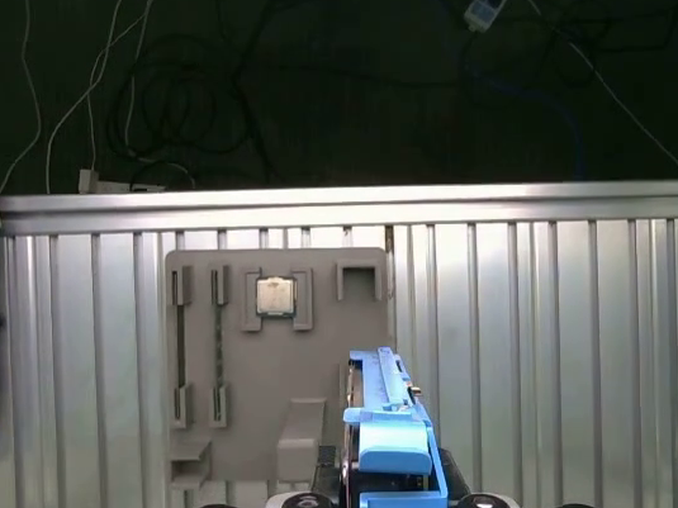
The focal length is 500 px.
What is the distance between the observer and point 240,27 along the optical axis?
1.330 metres

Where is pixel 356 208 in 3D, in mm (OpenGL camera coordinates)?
(17, 43, -480)

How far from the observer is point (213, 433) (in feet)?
1.527

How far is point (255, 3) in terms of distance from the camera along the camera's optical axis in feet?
4.358

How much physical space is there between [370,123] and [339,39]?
23.3 centimetres

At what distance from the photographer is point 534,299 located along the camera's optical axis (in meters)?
0.473

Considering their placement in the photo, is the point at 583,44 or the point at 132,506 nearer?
the point at 132,506

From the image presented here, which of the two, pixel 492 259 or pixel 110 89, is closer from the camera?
pixel 492 259

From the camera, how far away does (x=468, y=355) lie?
47.3 centimetres

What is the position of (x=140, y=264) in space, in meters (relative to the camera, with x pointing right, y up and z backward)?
(-0.188, -0.010, -0.480)

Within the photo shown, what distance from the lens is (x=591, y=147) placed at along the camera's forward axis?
51.11 inches

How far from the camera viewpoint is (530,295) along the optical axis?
47.4 centimetres

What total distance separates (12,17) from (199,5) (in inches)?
19.56

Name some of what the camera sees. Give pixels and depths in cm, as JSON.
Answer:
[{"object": "small square chip", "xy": [274, 295], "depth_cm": 45.8}, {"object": "disk", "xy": [392, 447], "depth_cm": 12.3}, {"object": "grey holder plate", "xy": [278, 380], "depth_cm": 46.7}, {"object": "ribbed metal bench", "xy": [588, 380], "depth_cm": 46.9}]

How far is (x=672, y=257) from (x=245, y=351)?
1.384 feet

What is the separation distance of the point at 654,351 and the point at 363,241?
304 mm

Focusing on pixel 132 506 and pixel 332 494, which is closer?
pixel 332 494

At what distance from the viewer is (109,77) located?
1343 millimetres
